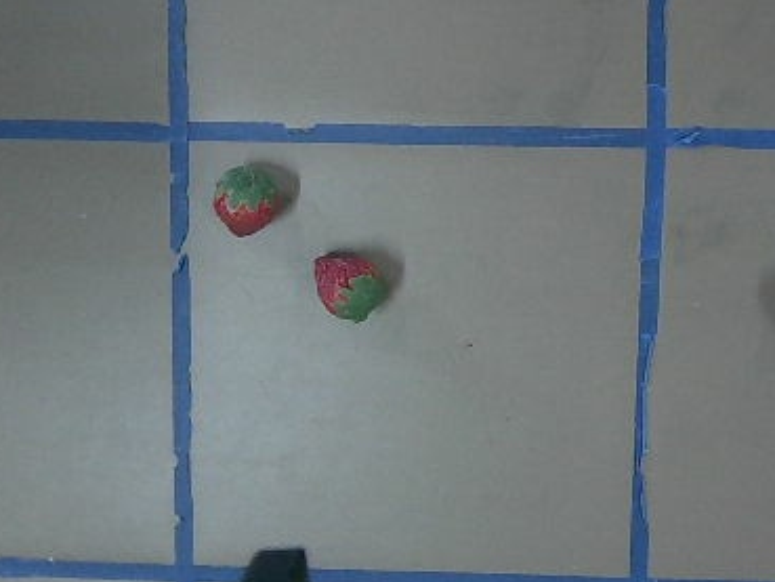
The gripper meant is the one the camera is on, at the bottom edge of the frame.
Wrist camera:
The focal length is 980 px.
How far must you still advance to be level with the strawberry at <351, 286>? 312 mm
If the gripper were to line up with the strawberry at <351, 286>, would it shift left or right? left
